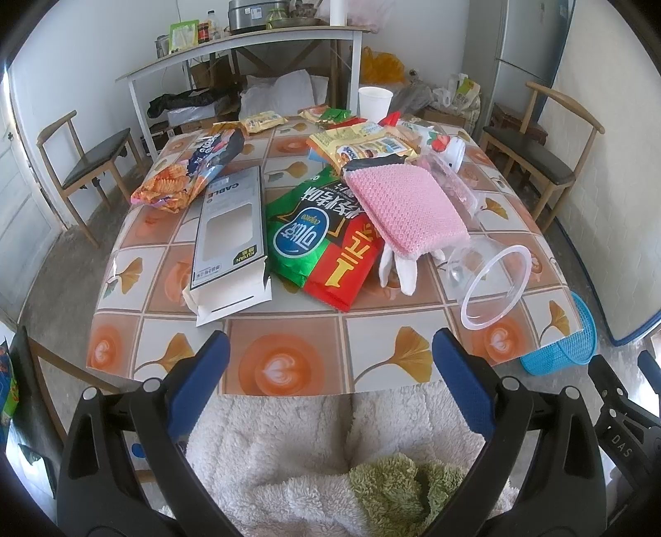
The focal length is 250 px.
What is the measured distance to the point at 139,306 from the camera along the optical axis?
0.209 metres

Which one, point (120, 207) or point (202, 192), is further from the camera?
point (120, 207)

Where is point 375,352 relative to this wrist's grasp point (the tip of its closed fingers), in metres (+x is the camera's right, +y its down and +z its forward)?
(0.035, 0.038, 0.063)

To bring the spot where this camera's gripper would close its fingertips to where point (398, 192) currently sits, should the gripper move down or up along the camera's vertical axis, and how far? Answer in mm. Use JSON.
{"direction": "up", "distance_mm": 89}

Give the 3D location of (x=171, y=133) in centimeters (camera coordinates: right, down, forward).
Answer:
(-114.1, -91.9, 136.8)

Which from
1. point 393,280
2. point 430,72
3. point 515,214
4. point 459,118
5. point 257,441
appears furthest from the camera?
point 430,72

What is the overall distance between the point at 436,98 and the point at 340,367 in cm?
163.9

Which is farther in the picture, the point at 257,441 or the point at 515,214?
the point at 515,214

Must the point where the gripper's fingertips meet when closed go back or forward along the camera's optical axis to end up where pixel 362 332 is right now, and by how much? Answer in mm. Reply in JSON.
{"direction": "forward", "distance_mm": 76}

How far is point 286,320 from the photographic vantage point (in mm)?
212

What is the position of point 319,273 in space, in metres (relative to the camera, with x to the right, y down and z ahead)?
(-0.010, 0.009, 0.219)

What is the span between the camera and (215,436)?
0.161m

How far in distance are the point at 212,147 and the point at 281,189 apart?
127mm

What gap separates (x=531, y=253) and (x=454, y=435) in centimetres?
25.5

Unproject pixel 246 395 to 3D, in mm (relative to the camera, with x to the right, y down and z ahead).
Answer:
(-65, 102, 168)

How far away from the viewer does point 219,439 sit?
0.160 m

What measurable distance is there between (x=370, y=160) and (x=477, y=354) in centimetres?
21.9

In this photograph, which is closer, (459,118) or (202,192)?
(202,192)

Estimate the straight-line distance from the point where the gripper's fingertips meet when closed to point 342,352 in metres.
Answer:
0.074

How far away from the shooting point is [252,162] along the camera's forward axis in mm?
394

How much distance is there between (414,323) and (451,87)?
225.4cm

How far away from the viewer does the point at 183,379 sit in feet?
0.223

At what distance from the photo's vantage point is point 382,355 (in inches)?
7.57

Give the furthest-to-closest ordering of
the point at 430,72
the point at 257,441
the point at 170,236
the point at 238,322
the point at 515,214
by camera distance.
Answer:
the point at 430,72 → the point at 515,214 → the point at 170,236 → the point at 238,322 → the point at 257,441

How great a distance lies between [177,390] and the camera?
62 mm

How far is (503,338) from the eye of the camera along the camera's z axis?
19.7 cm

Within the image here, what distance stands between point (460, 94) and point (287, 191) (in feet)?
6.270
